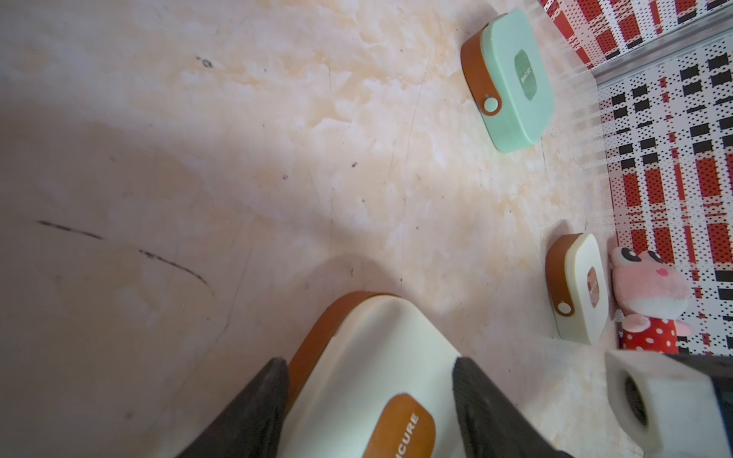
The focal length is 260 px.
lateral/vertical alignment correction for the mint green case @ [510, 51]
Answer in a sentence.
Move 12.0 centimeters right and 11.4 centimeters up.
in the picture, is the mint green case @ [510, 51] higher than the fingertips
Yes.
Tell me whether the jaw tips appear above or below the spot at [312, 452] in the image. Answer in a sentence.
The jaw tips appear above the spot at [312, 452] in the image.
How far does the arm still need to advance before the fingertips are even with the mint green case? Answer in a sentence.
It's 19.7 centimeters.
